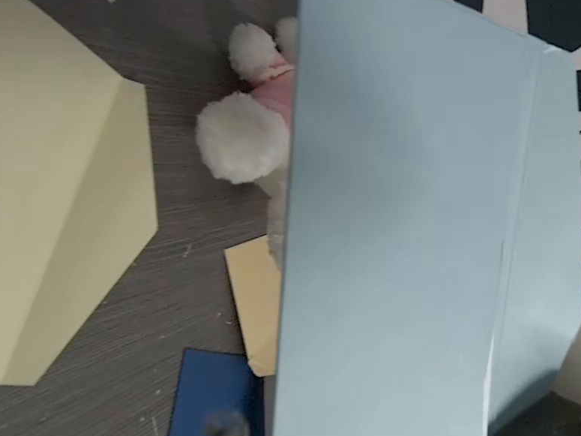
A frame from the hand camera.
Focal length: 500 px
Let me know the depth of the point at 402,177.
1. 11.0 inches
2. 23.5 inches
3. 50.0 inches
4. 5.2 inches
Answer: 4. 5.2 inches
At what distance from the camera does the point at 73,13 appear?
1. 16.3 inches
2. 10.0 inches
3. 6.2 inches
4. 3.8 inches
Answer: 1. 16.3 inches
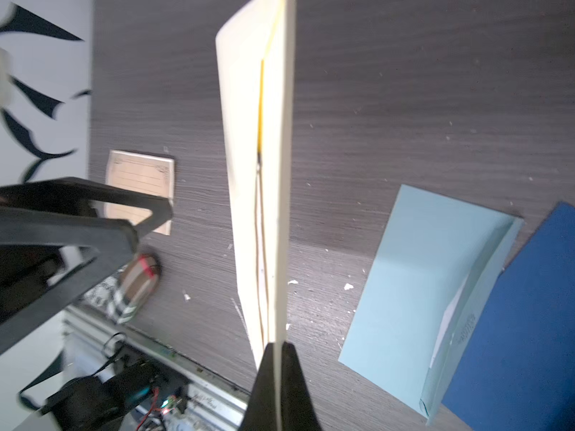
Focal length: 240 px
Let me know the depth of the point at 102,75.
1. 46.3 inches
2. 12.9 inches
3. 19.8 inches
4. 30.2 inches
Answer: 3. 19.8 inches
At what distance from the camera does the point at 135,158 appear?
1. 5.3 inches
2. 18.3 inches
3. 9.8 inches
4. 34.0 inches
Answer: 2. 18.3 inches
